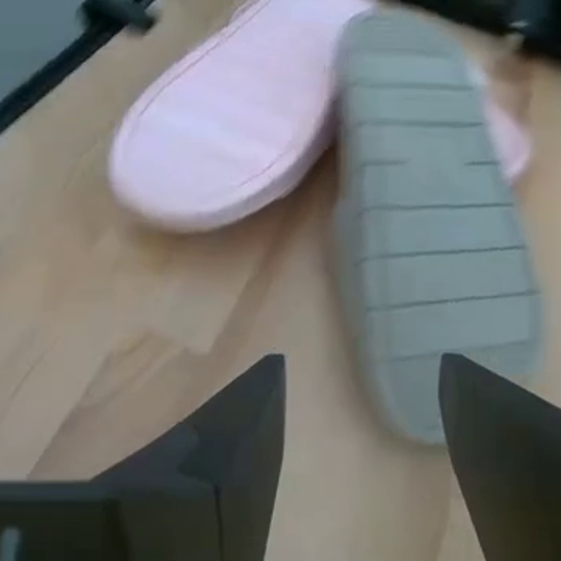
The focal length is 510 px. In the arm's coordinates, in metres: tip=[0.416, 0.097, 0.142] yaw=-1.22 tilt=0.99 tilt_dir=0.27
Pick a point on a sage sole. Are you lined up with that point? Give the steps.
Sage sole: at (435, 296)
Going straight down, the gripper lands at: (304, 516)
Error right in the picture ≈ 0.059 m
Error up in the picture ≈ 0.094 m
Picture right, in the arm's axes = (cos(yaw), sin(yaw)) = (cos(-1.22), sin(-1.22)) = (0.344, -0.939)
Picture up, in the arm's axes = (-sin(yaw), cos(yaw)) = (0.939, 0.344)
Move = error right × picture right + error up × picture up = 0.059 × (0.344, -0.939) + 0.094 × (0.939, 0.344) = (0.109, -0.023) m
Target = tip + move = (0.416, 0.097) + (0.109, -0.023) = (0.525, 0.074) m
Length of the move = √(0.109² + (-0.023)²) = 0.111 m
Lined up (within 0.02 m)? 0.111 ≥ 0.02, so no
